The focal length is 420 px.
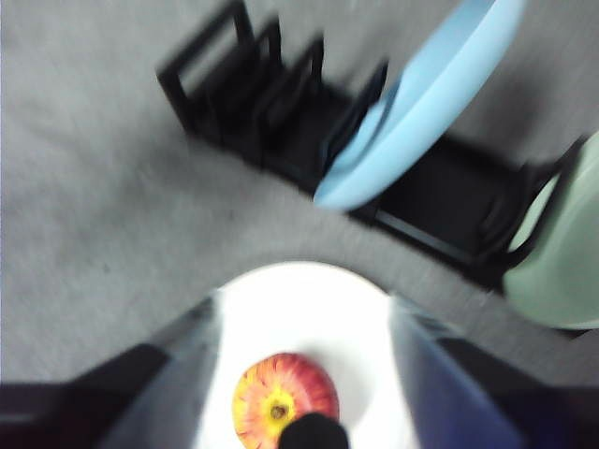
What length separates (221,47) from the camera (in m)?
0.49

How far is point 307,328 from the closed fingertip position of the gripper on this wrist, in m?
0.21

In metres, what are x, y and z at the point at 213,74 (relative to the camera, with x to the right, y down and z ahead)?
(-0.088, -0.142, 0.402)

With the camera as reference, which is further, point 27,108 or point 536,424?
point 27,108

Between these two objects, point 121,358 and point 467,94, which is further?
point 467,94

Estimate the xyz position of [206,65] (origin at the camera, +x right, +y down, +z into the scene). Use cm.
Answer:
(-11.4, -18.0, 48.2)

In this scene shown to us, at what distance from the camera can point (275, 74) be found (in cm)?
44.7

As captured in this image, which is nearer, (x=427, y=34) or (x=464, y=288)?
(x=464, y=288)

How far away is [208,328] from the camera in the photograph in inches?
4.37

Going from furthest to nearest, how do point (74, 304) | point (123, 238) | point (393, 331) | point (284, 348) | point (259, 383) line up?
1. point (123, 238)
2. point (74, 304)
3. point (284, 348)
4. point (259, 383)
5. point (393, 331)

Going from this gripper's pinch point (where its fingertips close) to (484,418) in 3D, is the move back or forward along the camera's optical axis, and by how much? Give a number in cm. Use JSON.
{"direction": "back", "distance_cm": 5.6}

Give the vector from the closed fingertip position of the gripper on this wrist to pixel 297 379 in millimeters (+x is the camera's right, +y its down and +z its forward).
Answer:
(-6, 70, 126)

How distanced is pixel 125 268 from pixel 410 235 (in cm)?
25.3

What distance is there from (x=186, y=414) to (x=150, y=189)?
0.35m

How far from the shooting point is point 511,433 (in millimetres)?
70

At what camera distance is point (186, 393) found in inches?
3.93

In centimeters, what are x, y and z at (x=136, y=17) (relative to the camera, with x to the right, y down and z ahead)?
(-21.4, -25.9, 53.2)

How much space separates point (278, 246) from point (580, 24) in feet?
1.35

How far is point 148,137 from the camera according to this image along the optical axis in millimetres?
446

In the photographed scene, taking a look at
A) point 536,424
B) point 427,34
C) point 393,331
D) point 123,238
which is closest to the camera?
point 536,424

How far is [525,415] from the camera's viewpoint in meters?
0.07

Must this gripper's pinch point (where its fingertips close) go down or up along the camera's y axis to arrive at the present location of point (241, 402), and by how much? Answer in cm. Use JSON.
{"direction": "down", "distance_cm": 8.4}

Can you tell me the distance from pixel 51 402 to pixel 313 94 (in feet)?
1.35

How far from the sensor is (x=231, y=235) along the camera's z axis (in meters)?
0.39

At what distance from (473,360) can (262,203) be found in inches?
12.66

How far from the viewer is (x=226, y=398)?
1.055 ft

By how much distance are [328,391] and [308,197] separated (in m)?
0.19
